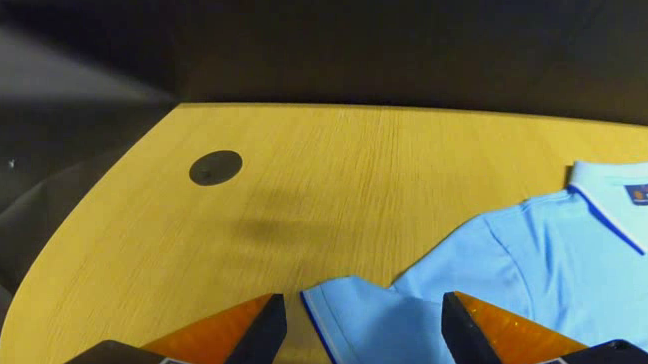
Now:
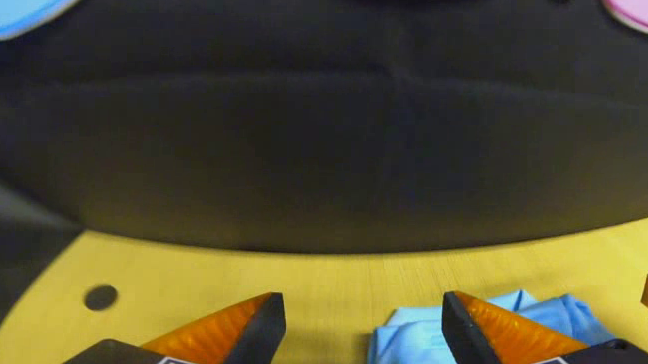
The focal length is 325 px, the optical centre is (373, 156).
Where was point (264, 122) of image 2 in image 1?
out of view
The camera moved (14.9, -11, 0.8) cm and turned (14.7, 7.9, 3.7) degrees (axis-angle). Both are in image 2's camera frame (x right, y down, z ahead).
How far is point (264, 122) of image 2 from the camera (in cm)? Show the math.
Same point in image 1: out of view, so can't triangulate
Estimated depth ≈ 22.0 cm
